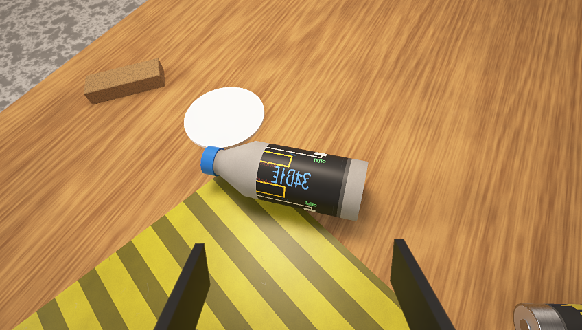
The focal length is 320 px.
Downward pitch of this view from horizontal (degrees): 56°
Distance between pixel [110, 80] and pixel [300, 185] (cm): 31.7 centimetres
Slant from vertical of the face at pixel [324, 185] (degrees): 57°
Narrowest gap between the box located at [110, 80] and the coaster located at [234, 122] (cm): 6.0 centimetres
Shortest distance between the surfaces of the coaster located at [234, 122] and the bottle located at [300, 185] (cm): 2.8 centimetres
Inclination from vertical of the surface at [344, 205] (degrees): 28°
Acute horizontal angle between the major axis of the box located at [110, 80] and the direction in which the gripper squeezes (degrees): 16°
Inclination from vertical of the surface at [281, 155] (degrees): 82°
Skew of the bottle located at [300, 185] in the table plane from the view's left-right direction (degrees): 16°
